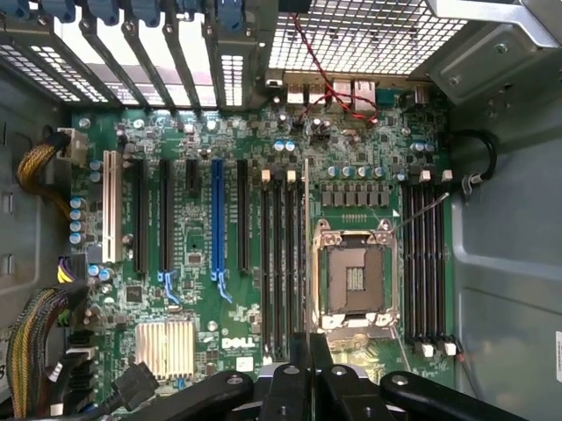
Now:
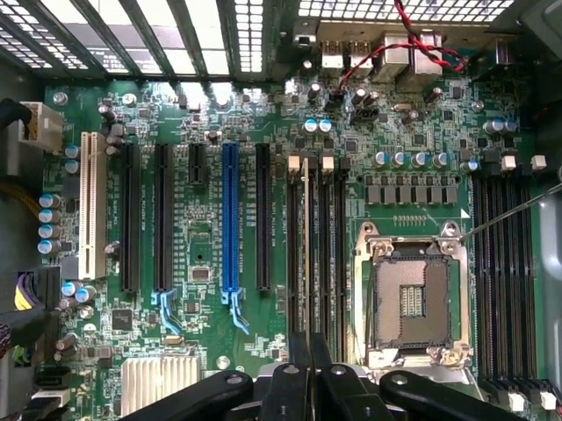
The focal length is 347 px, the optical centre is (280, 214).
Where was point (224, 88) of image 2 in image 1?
[212, 115]
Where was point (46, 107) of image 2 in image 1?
[76, 131]
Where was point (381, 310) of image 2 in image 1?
[332, 286]
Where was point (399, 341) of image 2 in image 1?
[345, 309]
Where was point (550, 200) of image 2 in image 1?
[458, 203]
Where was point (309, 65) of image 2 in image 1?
[278, 100]
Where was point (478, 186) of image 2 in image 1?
[405, 192]
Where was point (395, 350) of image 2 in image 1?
[342, 315]
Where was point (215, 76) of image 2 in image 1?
[206, 107]
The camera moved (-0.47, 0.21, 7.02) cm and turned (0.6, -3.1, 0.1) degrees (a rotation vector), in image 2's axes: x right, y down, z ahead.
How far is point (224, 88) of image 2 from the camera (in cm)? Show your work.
Same point in image 1: (212, 115)
Lens distortion: small
Corrected for the turn = (212, 115) rotated by (-0.6, 3.1, -0.1) degrees = (231, 120)
Shift in y = 120 − 88 = 32 px
Pixels from centre = 120 − 214 = -94 px
Depth = (focal length × move down − pixels from centre × move ahead) ÷ shift = (347 × 0.21 − (-94) × 7.02) ÷ 32 = (72.87 − (-659.88)) ÷ 32 = 732.75 ÷ 32 = 22.9 cm
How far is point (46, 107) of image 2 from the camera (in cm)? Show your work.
Same point in image 1: (76, 131)
Lens distortion: small
Corrected for the turn = (76, 131) rotated by (-0.6, 3.1, -0.1) degrees = (101, 138)
Shift in x = 101 − 46 = 55 px
Pixels from centre = 101 − 280 = -179 px
Depth = (focal length × move right − pixels from centre × move ahead) ÷ shift = (347 × (-0.47) − (-179) × 7.02) ÷ 55 = (-163.09 − (-1256.58)) ÷ 55 = 1093.49 ÷ 55 = 19.9 cm
